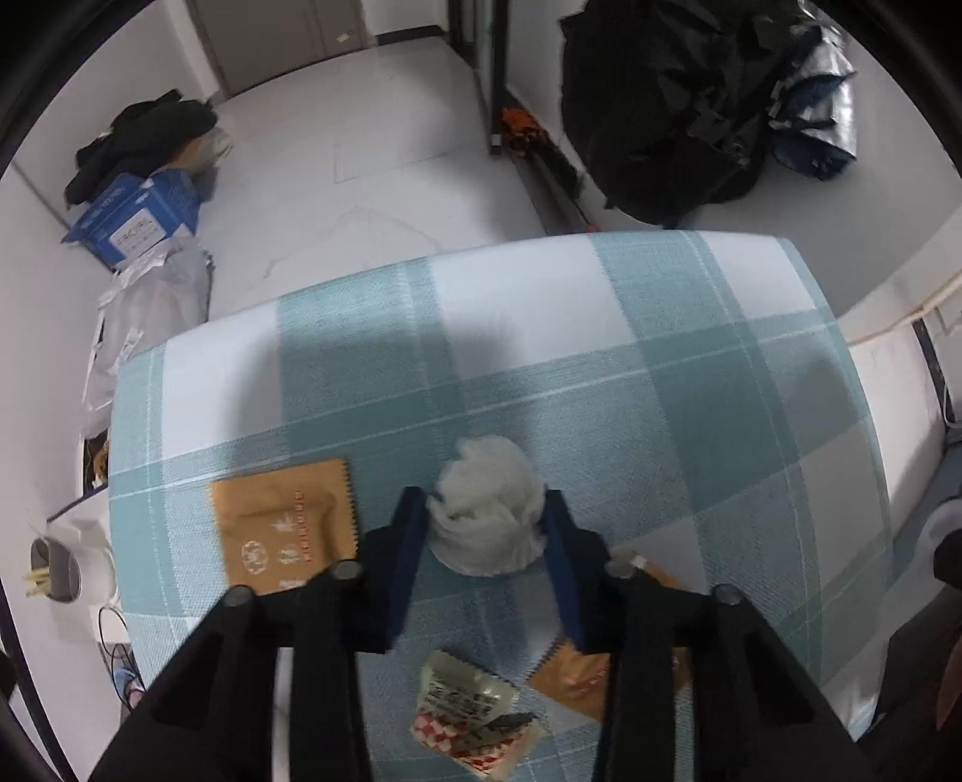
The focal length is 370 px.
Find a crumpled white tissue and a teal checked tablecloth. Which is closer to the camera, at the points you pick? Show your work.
Crumpled white tissue: pixel (487, 512), depth ≈ 10.3 cm
Teal checked tablecloth: pixel (692, 385), depth ≈ 13.8 cm
Comparison: 10.3 < 13.8
Answer: crumpled white tissue
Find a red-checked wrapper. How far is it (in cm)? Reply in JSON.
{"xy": [475, 722], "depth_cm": 9.4}
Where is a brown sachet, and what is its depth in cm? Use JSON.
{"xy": [283, 530], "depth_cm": 11.9}
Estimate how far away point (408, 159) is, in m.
0.773
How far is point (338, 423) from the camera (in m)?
0.133
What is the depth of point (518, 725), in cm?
9.8
